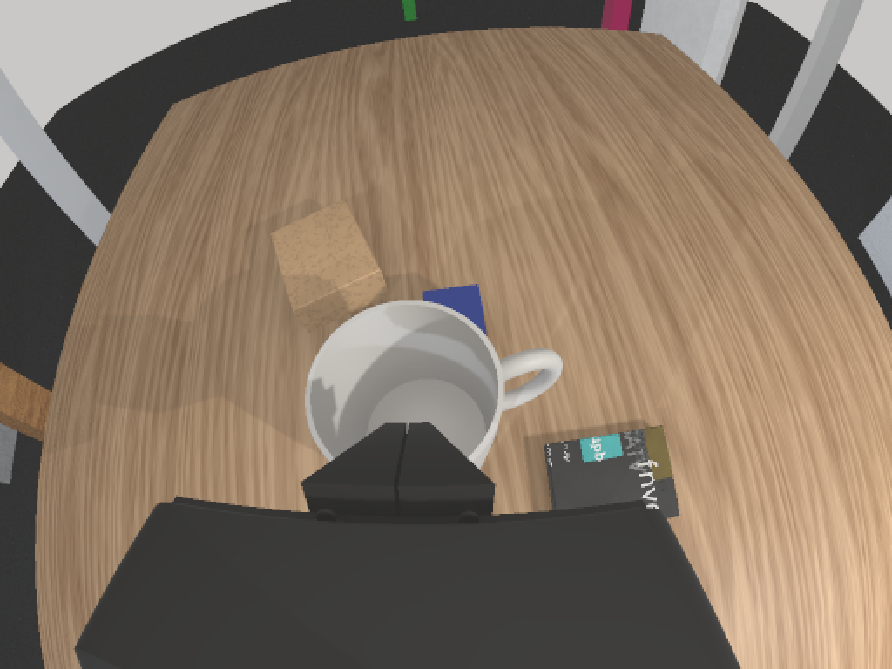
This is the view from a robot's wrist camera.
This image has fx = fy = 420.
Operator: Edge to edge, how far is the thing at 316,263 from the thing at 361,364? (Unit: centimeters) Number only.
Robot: 6.5
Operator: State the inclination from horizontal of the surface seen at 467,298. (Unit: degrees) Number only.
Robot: 0
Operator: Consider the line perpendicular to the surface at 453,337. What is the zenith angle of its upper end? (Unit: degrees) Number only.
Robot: 88
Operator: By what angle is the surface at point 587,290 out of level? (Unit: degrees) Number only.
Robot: 0
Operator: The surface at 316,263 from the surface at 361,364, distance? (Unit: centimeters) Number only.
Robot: 10.0
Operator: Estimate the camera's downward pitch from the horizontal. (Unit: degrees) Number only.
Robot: 62
